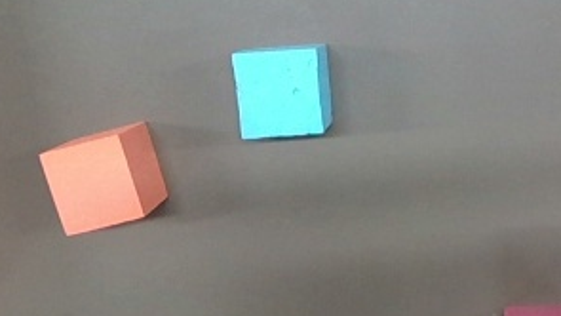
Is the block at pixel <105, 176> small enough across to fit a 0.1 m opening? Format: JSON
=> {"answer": true}
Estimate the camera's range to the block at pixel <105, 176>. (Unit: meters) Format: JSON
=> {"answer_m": 0.517}
